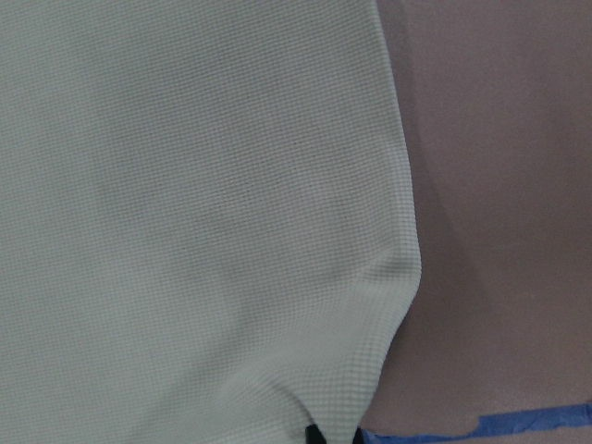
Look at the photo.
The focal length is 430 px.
[INFO] the point at (371, 278) distance to camera: 0.193 m
[INFO] the point at (94, 399) depth value: 0.216 m
[INFO] camera depth of the point at (211, 230): 0.205 m
